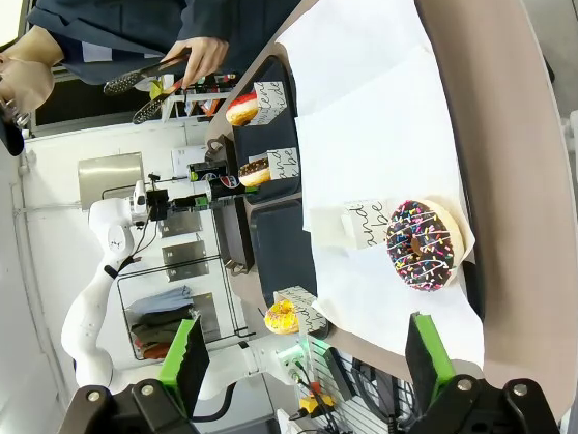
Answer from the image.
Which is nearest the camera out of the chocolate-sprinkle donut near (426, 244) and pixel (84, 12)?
I'd say the chocolate-sprinkle donut near (426, 244).
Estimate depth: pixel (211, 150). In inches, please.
Roughly 47.6 inches from the viewpoint.
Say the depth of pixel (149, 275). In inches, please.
Maybe 169.5 inches.
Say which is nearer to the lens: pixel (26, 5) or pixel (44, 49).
That would be pixel (44, 49).
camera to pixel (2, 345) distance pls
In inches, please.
Roughly 105.6 inches from the viewpoint.
